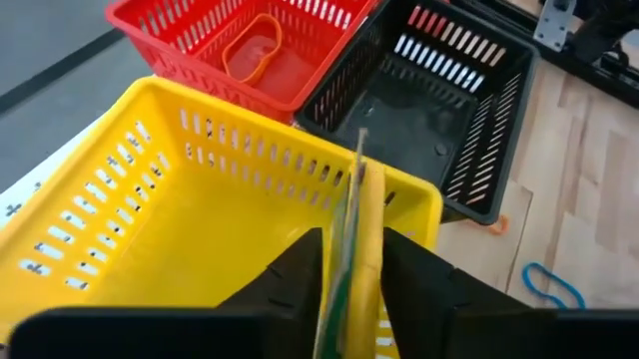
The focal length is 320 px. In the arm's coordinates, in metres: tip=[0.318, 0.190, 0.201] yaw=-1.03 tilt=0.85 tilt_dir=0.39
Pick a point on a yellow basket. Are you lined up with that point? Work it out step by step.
Yellow basket: at (194, 184)
Where the gripper would land, going straight down: (295, 311)
Error right in the picture ≈ -0.076 m
Error up in the picture ≈ 0.057 m
Picture right, in the arm's axes = (cos(yaw), sin(yaw)) = (cos(-1.03), sin(-1.03)) = (0.515, -0.857)
Picture up, in the arm's axes = (-sin(yaw), cos(yaw)) = (0.857, 0.515)
Move = error right × picture right + error up × picture up = -0.076 × (0.515, -0.857) + 0.057 × (0.857, 0.515) = (0.010, 0.094) m
New position = tip + move = (0.318, 0.190) + (0.010, 0.094) = (0.328, 0.284) m
Distance to move = √(0.010² + 0.094²) = 0.095 m
Lined up (within 0.02 m)? 0.095 ≥ 0.02, so no
